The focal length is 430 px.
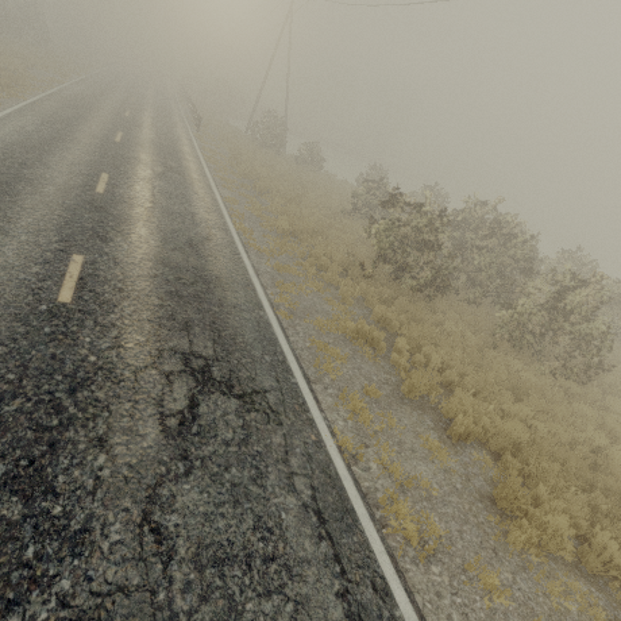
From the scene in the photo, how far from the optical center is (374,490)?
5.88m

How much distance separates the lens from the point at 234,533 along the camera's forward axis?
443 centimetres

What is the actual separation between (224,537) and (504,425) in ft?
17.9

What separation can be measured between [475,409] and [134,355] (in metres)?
6.29

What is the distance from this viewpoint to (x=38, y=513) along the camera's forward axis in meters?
3.94

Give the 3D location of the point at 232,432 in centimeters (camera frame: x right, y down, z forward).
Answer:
(-97, 154, 564)

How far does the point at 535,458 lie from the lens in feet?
25.3

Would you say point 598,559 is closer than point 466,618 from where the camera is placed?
No

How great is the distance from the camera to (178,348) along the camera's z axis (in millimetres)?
6740

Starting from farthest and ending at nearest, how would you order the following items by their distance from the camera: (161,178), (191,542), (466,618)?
(161,178) > (466,618) > (191,542)

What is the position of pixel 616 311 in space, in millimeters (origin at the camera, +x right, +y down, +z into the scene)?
(12072, -5, 16536)

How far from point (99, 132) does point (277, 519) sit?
17.7 m

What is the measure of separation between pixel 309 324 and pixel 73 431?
5544 millimetres

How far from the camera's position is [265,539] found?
14.8ft

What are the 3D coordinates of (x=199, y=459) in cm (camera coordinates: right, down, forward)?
(-125, 168, 506)

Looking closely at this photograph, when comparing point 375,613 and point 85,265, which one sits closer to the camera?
point 375,613

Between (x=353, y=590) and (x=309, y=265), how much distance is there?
9547mm

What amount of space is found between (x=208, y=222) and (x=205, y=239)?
1585mm

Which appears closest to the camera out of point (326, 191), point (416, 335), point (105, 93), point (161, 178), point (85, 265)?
point (85, 265)

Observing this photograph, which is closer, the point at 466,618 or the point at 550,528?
the point at 466,618

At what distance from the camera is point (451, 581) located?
5113 millimetres

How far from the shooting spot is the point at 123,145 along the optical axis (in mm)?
17040
